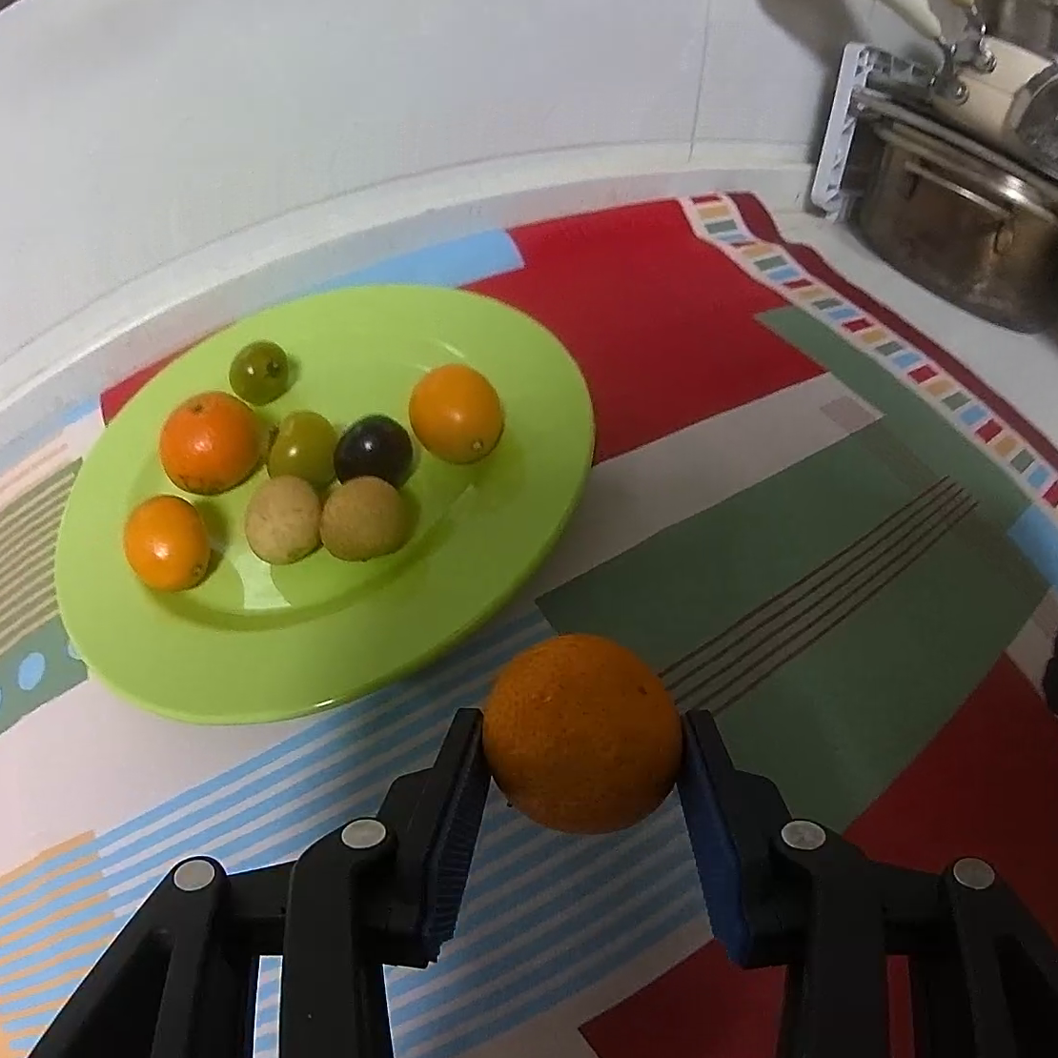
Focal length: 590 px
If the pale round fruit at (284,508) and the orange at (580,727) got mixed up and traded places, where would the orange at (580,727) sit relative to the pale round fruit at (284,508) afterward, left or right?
left
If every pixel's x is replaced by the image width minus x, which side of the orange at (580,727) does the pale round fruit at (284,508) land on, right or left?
right
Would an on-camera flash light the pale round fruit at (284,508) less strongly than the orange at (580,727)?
yes
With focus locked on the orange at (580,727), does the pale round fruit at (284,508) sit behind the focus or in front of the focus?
behind the focus
